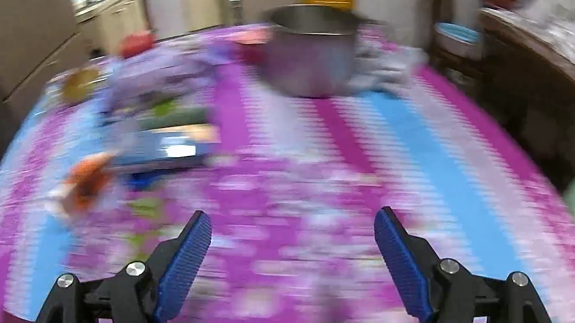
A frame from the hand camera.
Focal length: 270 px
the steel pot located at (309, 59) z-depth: 290 millimetres
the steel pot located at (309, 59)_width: 109 millimetres
